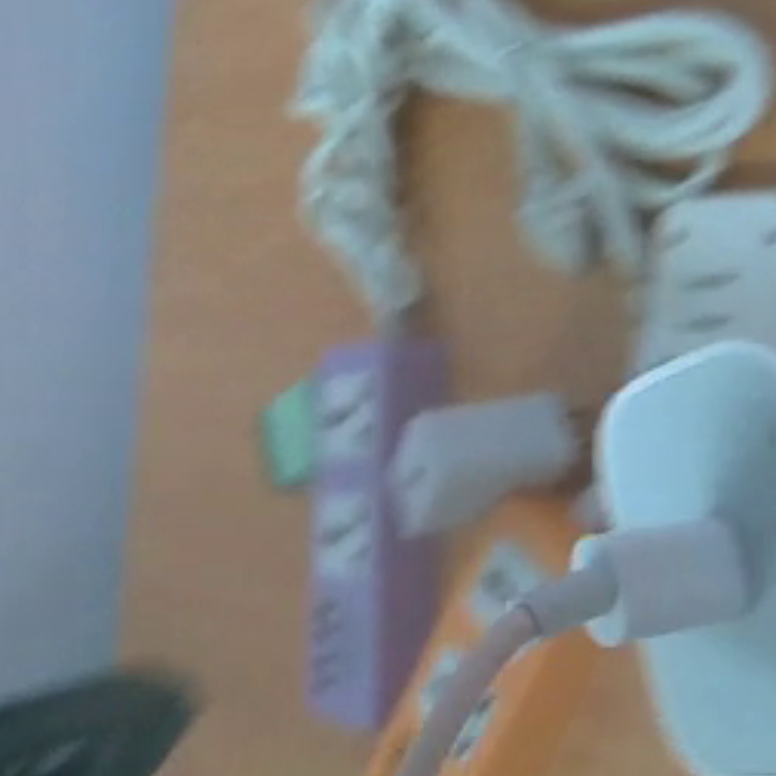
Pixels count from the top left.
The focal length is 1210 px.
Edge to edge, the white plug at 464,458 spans 34 millimeters.
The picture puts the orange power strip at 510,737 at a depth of 425 millimeters.
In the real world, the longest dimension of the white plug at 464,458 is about 67 millimeters.
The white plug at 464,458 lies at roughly 402 millimeters from the camera.
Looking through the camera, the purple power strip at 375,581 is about 483 millimeters away.
